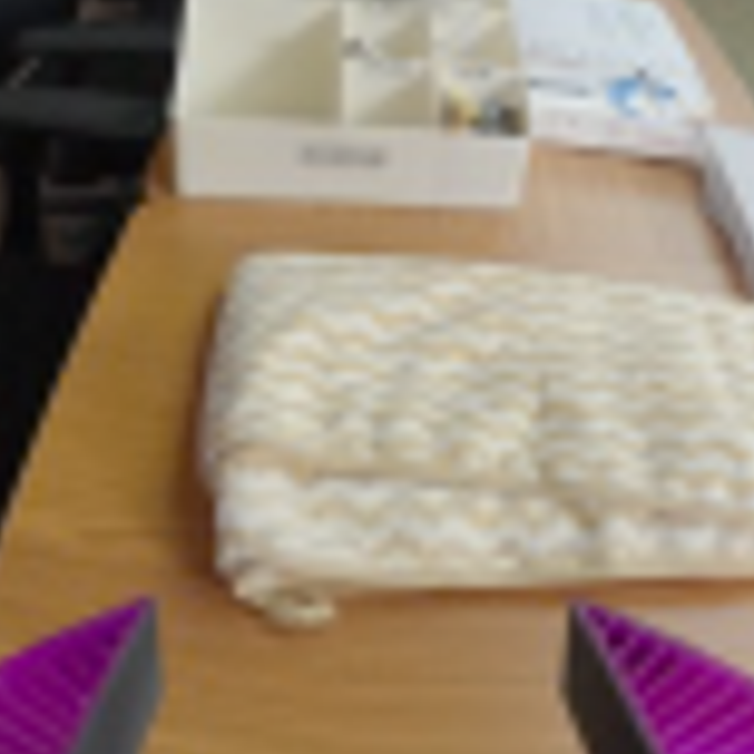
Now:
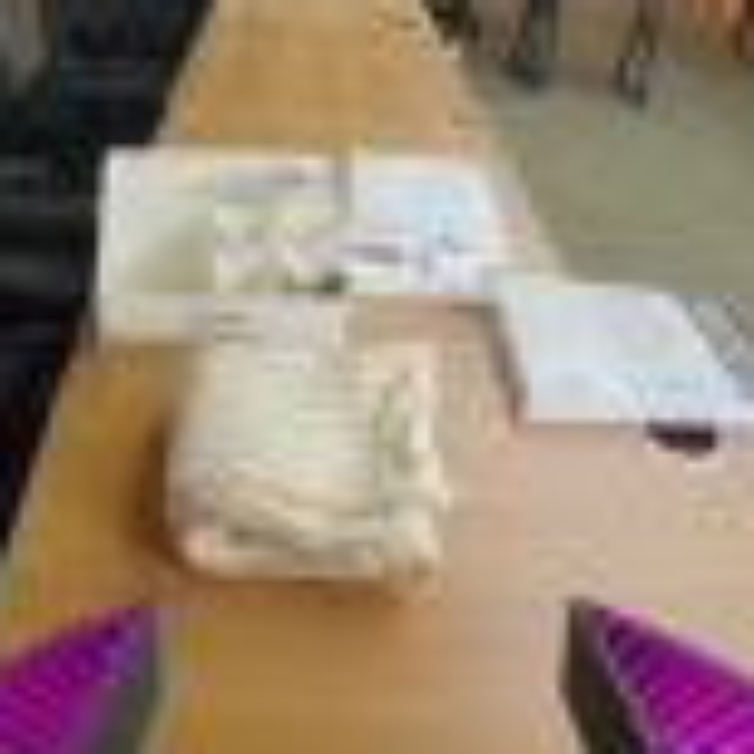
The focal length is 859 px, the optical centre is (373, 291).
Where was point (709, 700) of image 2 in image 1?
on the gripper
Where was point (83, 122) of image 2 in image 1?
out of view
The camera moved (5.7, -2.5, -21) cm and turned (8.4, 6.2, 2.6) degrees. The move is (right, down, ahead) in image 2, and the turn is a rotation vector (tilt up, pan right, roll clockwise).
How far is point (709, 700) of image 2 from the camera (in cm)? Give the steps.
Match in image 1: it moves with the camera, so can't triangulate
Estimated depth ≈ 10.8 cm
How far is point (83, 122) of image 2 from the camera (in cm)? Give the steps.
Match in image 1: out of view, so can't triangulate
Estimated depth ≈ 176.7 cm
